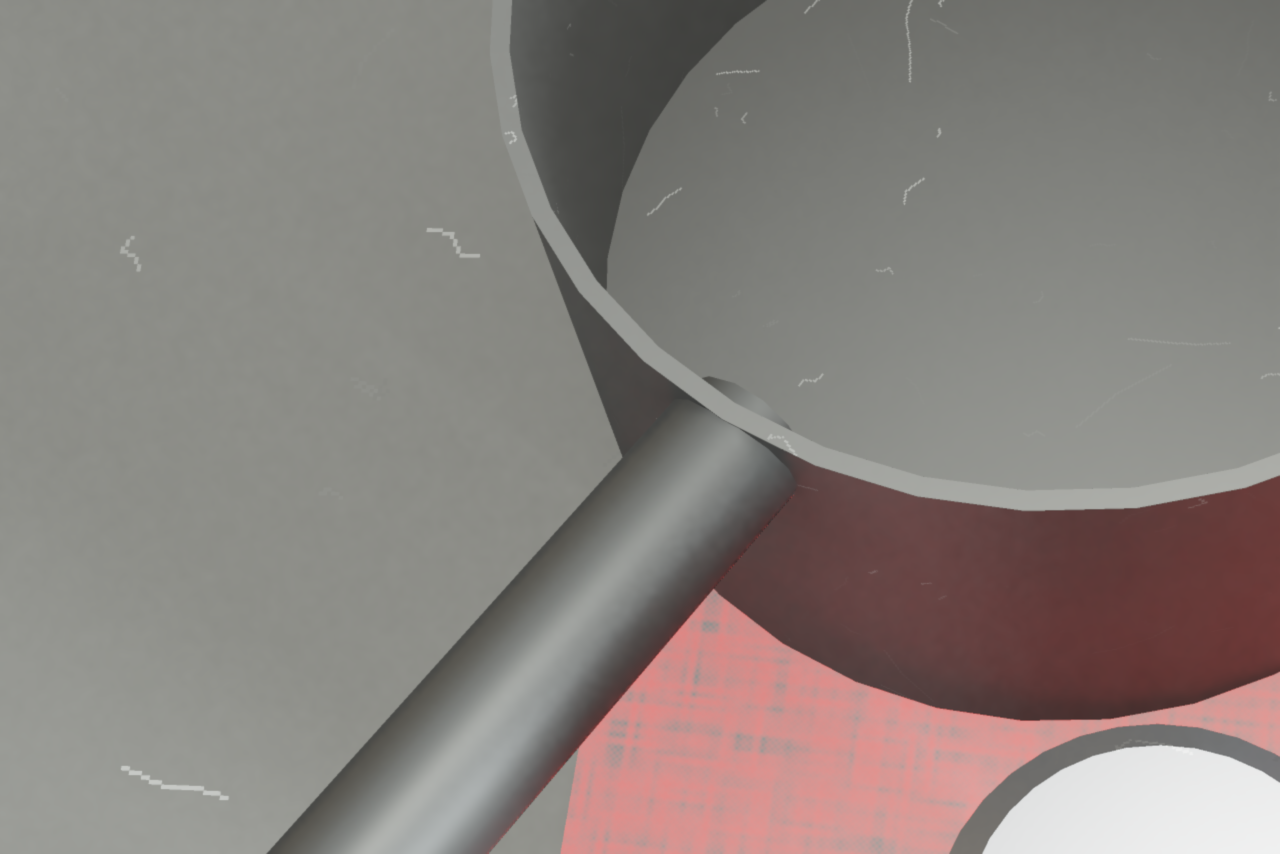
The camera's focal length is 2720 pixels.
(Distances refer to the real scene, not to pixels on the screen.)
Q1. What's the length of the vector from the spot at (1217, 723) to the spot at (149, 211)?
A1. That's roughly 8.7 inches.

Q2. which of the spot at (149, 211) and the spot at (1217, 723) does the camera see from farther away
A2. the spot at (149, 211)

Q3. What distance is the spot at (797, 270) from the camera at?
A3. 19.3 inches or so.

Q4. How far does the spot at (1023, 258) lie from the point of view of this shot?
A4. Close to 19.1 inches.

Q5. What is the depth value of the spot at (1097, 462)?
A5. Somewhere near 18.4 inches.

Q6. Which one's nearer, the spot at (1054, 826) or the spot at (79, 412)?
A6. The spot at (1054, 826) is nearer.

